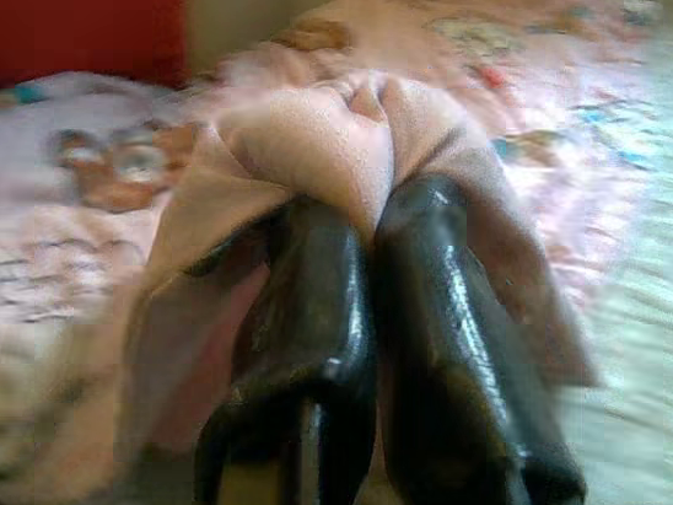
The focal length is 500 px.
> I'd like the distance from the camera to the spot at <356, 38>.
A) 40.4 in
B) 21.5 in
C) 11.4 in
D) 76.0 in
A
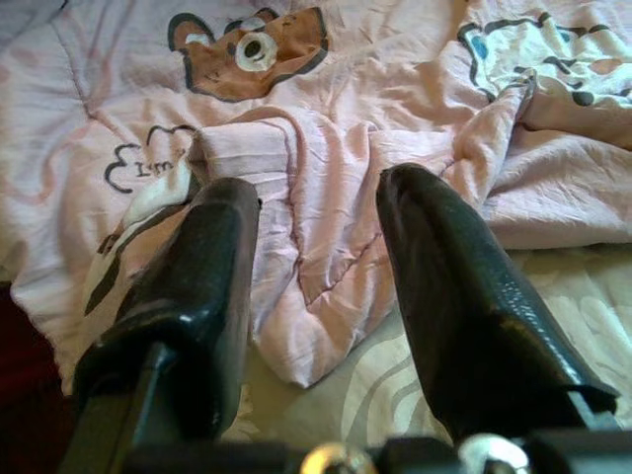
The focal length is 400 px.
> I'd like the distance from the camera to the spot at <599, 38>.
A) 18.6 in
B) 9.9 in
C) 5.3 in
A
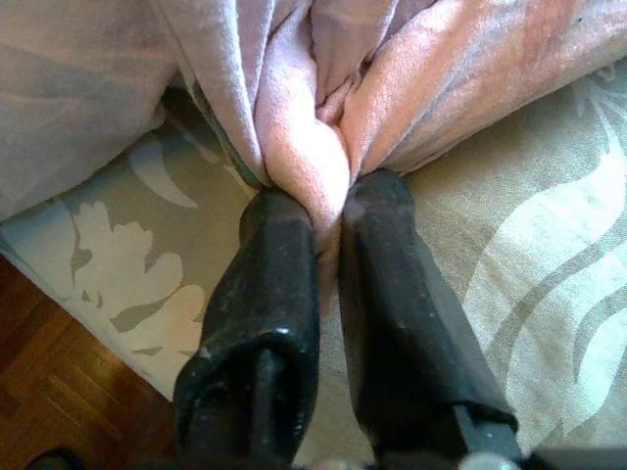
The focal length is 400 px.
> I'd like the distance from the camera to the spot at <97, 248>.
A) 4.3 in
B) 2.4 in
A
